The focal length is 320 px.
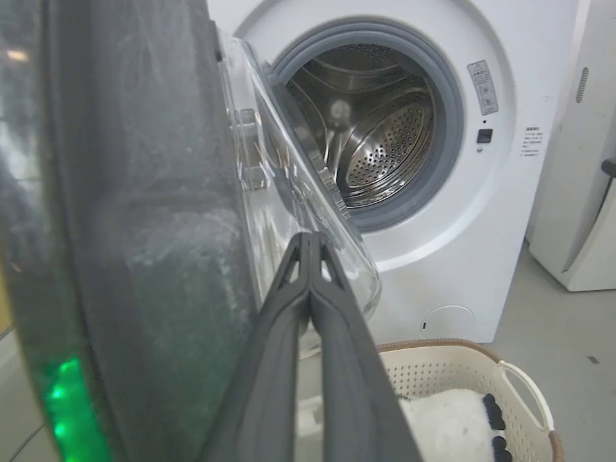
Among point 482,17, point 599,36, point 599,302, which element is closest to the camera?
point 482,17

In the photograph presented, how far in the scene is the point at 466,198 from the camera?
540mm

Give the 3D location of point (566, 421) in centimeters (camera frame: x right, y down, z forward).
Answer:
(47.1, 35.0, 54.5)

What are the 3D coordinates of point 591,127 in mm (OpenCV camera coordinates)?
(669, -244, 689)

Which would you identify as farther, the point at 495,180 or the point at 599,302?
the point at 599,302

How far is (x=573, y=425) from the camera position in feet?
1.761

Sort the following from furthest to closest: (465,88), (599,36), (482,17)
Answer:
(599,36) > (465,88) > (482,17)

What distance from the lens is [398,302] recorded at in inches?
24.80

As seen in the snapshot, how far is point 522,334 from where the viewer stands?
730 millimetres

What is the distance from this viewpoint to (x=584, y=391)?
23.20 inches

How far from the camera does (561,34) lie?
399 mm

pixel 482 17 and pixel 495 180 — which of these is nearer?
pixel 482 17

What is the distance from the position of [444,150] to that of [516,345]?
516 millimetres

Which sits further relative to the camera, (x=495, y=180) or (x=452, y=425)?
(x=495, y=180)

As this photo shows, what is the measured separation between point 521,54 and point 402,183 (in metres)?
0.257

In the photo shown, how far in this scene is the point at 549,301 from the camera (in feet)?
2.683

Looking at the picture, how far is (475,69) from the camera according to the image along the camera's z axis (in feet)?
1.455

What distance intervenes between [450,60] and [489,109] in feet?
0.326

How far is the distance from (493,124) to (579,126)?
1.515ft

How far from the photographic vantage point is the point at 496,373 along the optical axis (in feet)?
1.624

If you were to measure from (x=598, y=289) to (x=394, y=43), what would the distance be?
2.913ft

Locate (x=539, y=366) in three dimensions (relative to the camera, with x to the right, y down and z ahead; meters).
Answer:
(0.496, 0.292, 0.650)

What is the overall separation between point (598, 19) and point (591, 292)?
685 millimetres
